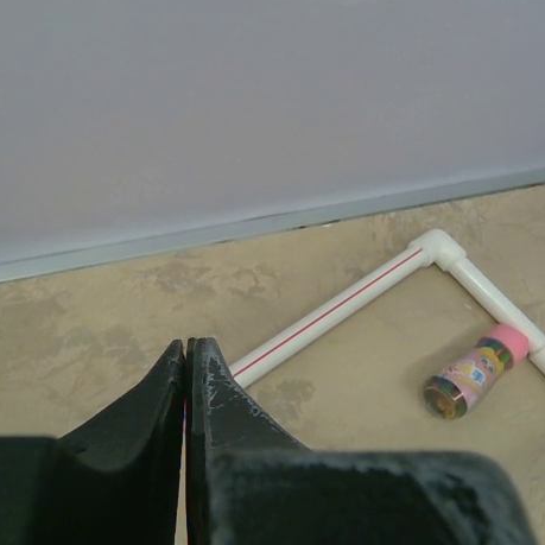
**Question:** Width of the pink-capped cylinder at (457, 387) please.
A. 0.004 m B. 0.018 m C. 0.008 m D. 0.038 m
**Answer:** D.

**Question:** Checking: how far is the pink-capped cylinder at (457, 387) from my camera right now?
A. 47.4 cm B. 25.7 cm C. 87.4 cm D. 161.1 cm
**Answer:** A.

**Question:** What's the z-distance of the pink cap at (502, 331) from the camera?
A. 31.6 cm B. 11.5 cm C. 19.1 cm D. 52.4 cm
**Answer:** D.

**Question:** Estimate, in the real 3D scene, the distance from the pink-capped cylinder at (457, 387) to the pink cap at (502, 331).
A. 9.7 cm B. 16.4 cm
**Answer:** A.

